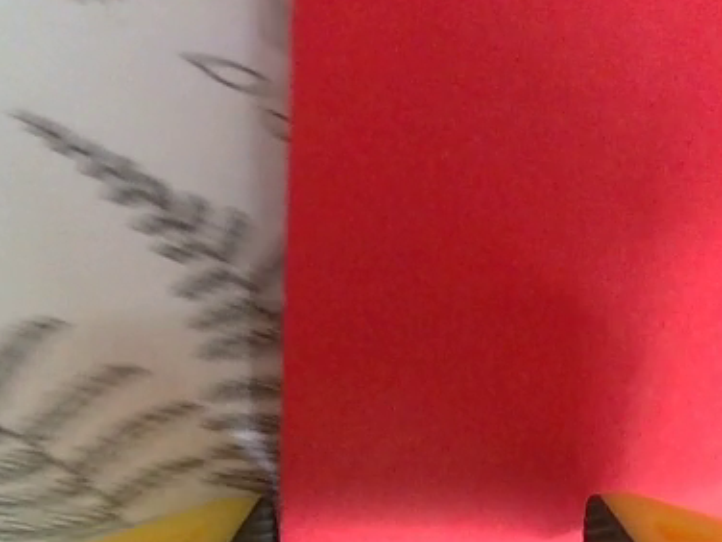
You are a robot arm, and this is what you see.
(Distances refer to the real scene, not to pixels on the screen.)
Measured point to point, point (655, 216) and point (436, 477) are 4.3 cm apart.
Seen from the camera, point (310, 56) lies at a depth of 7.4 cm.
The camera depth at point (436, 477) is 9.8 cm.
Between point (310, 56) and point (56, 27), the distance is 2.3 cm.
